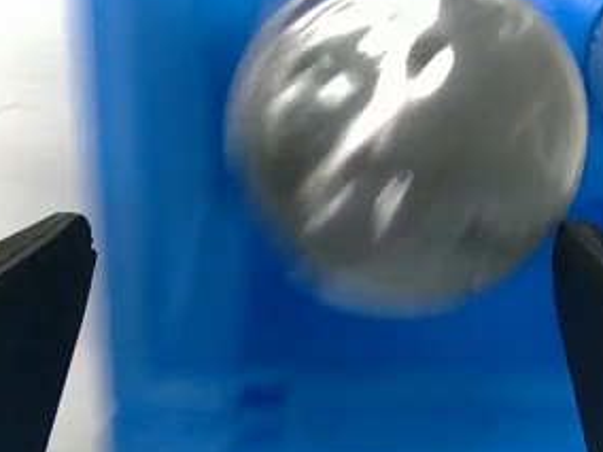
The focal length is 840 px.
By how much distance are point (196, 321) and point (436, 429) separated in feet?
0.216

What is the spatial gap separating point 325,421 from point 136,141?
0.082m

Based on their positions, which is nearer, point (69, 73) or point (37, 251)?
point (37, 251)

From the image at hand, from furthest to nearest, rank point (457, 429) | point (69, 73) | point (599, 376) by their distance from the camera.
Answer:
point (69, 73), point (457, 429), point (599, 376)

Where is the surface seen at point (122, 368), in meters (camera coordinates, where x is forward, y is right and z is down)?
(0.201, -0.042, 0.033)

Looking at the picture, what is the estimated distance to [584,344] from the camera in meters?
0.130

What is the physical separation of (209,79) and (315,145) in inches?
5.61

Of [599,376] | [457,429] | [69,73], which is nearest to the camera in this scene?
[599,376]

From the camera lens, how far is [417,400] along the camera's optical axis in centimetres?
20.7

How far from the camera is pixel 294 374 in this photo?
20.3 cm

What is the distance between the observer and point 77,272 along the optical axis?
5.91 inches

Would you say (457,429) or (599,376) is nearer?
(599,376)

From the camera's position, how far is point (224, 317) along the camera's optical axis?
0.222 m

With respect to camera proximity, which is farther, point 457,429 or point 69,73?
point 69,73

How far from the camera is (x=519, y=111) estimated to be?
13.3 cm

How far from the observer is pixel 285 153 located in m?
0.138

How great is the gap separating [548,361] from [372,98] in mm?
105

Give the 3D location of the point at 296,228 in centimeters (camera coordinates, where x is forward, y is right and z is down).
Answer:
(14.2, -0.1, 0.0)

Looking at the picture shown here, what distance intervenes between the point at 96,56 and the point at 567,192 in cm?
9.9

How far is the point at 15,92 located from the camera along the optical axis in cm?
28.7

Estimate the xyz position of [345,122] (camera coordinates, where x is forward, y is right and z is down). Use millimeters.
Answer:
(135, 7, -17)

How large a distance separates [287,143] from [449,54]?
3.0 centimetres

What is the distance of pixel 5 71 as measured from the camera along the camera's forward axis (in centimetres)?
28.4
